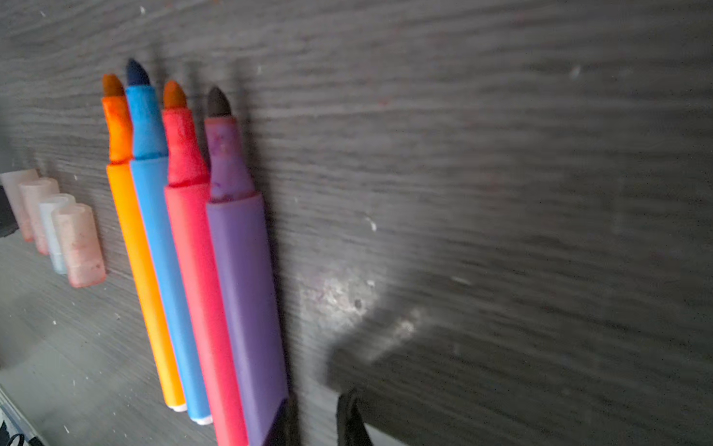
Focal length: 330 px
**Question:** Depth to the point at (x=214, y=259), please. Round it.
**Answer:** Approximately 0.09 meters.

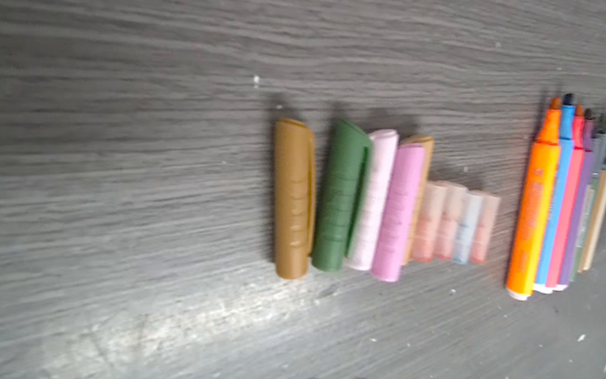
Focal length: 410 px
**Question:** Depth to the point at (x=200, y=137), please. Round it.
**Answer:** Approximately 0.14 meters.

